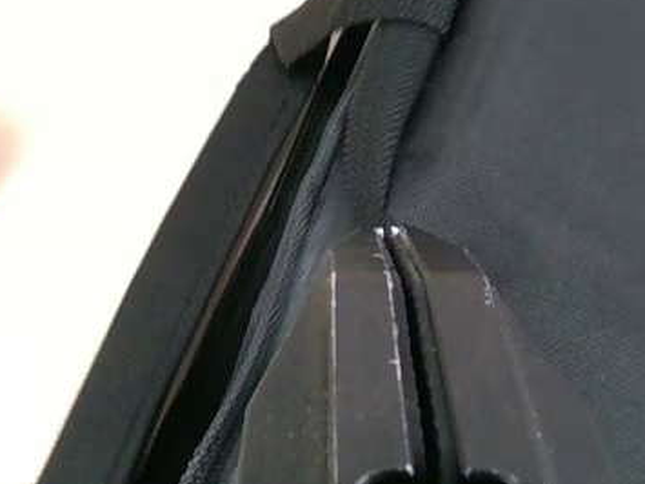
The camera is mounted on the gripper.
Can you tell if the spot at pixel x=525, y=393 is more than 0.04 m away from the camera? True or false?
true
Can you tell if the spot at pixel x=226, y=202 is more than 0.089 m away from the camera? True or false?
true
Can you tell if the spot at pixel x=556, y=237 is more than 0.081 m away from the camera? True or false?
true
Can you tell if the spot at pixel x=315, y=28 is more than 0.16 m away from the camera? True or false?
false
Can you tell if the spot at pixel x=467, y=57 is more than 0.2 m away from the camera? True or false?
false
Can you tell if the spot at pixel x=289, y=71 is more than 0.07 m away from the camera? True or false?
true
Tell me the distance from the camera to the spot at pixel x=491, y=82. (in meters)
0.123
